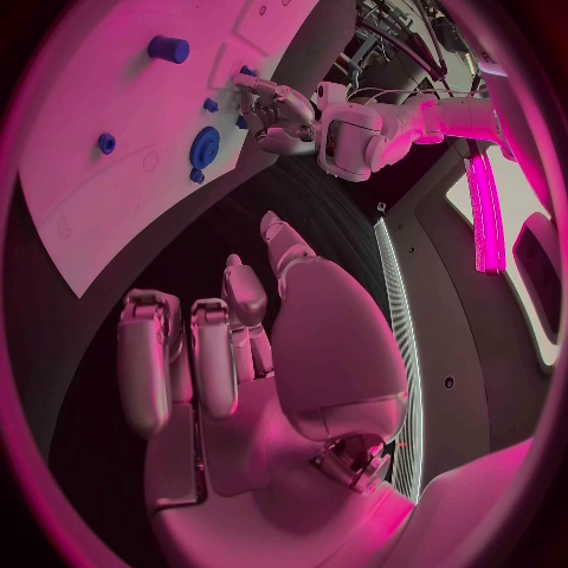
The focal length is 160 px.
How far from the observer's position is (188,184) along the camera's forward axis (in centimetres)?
23.5

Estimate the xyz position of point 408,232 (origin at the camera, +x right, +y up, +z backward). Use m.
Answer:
(1.829, 0.583, -1.773)

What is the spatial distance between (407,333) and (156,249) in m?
1.80

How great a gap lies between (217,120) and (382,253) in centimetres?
241.6

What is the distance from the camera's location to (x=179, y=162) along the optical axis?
0.591ft

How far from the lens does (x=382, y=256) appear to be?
198.3 centimetres

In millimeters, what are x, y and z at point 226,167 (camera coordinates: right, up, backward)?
(-124, 221, -328)

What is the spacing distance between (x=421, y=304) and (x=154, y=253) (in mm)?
1930

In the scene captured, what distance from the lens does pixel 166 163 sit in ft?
0.52

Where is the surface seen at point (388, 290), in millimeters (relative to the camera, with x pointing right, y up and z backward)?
(1303, -61, -1640)

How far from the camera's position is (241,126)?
23.7 centimetres

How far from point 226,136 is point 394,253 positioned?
7.588ft

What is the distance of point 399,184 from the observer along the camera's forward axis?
2.10m

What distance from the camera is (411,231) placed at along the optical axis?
174.1cm

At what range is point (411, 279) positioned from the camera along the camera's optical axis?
144.7 centimetres

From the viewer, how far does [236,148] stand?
306 mm
